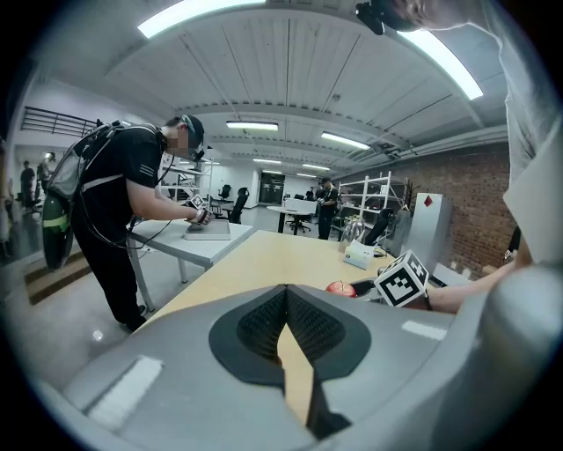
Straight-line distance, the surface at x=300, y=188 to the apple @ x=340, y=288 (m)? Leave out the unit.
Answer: 5.27
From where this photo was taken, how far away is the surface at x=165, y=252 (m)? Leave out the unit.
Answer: 0.55
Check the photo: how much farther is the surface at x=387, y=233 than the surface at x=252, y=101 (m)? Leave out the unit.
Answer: 0.68
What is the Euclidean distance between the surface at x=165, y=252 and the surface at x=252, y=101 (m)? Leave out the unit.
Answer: 2.97
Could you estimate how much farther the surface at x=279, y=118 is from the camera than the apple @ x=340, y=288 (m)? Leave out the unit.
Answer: 2.38
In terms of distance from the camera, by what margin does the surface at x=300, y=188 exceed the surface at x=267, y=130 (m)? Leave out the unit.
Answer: 1.94
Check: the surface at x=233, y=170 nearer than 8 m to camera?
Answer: Yes
